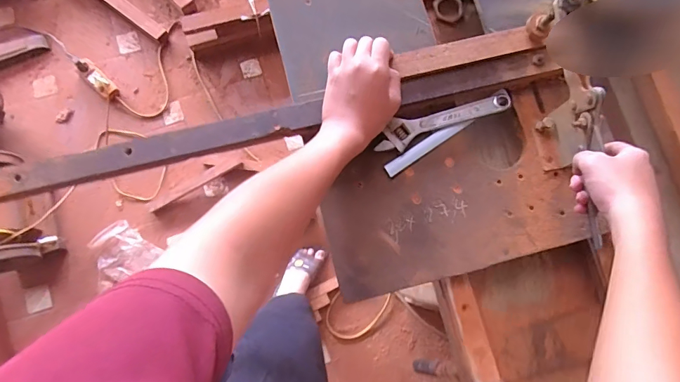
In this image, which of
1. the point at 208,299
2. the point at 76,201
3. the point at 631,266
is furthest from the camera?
the point at 76,201

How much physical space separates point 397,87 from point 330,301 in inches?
36.52

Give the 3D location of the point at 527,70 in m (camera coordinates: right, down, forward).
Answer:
(0.241, -0.155, 0.527)

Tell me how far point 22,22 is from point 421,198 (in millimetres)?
1692

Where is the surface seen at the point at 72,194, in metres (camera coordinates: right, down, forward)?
(-0.828, 0.012, 1.268)

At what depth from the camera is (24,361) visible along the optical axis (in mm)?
162

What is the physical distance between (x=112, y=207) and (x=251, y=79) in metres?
0.631

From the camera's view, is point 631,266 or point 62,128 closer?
point 631,266

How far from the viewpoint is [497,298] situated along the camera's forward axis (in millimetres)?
547

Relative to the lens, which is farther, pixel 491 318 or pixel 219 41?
pixel 219 41

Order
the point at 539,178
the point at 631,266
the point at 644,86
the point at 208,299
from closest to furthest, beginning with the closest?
the point at 208,299 → the point at 631,266 → the point at 539,178 → the point at 644,86

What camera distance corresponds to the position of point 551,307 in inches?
21.43

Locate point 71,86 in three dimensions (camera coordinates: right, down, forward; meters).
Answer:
(-0.921, -0.360, 1.402)

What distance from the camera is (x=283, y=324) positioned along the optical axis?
0.637 meters

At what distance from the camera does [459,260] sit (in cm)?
49.5

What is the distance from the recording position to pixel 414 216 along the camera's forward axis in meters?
0.508

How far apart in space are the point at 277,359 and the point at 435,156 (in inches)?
13.24

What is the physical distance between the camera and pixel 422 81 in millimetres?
522

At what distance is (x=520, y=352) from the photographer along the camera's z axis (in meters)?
0.529

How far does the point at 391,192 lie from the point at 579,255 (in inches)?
10.66

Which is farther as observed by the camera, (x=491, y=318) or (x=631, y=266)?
(x=491, y=318)

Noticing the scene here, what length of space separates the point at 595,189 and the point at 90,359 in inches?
17.43

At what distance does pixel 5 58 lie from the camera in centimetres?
143.0
